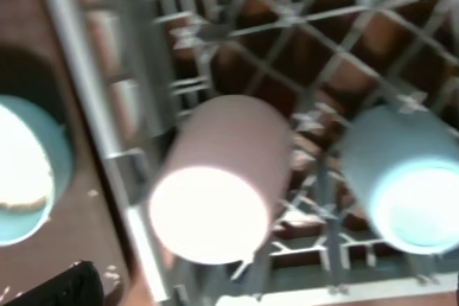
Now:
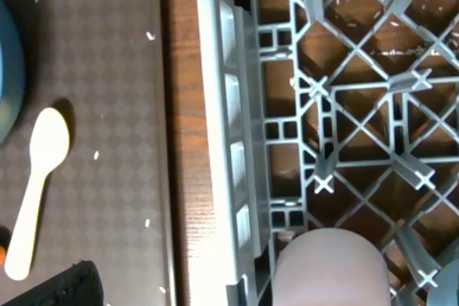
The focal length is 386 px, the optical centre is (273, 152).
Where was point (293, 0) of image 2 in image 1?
out of view
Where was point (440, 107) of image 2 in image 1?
out of view
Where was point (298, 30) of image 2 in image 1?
out of view
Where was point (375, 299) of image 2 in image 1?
[257, 149]
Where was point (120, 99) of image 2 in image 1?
out of view
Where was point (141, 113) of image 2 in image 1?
[26, 11]
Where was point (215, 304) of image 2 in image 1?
hidden
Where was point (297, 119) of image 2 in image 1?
out of view
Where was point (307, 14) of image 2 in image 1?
out of view
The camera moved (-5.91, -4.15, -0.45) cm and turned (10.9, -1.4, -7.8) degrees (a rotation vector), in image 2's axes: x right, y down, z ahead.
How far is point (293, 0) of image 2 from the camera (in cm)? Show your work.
In image 1: out of view, so can't triangulate
Estimated depth: about 27.1 cm
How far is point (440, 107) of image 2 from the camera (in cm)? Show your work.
In image 1: out of view, so can't triangulate
Estimated depth: about 27.0 cm
